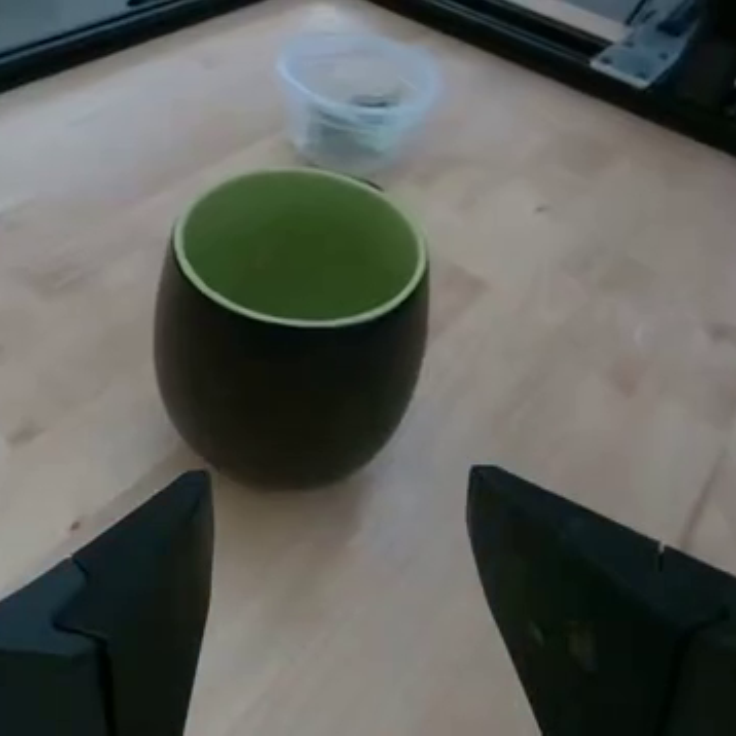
Input: How far ahead of the fingertips is the green mug, measured along the gripper's pointing direction? Report lengths in centimetres. Number only.
Output: 16.9
